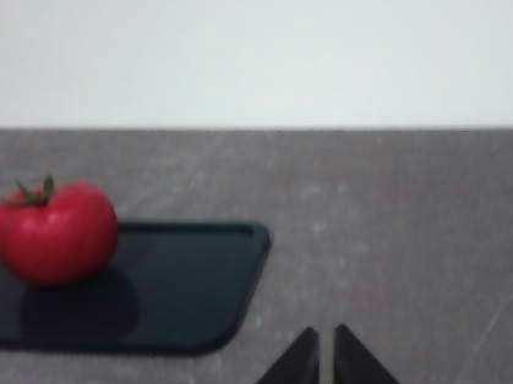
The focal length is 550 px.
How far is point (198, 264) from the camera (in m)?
0.422
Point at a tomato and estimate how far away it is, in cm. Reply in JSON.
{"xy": [54, 232], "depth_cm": 36.9}
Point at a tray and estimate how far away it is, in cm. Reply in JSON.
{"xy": [192, 289], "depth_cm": 39.2}
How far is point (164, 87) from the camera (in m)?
0.713
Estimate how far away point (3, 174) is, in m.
0.608
